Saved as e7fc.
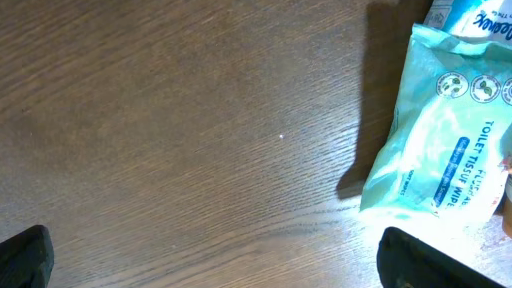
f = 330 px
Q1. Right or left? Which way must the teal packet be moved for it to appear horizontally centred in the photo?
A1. Left.

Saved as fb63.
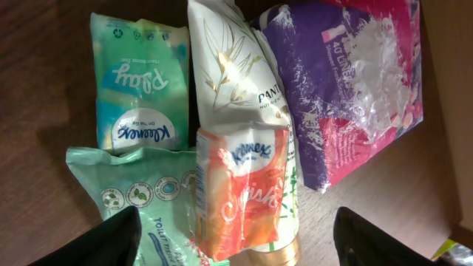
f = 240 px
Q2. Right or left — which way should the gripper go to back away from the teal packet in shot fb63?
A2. Right.

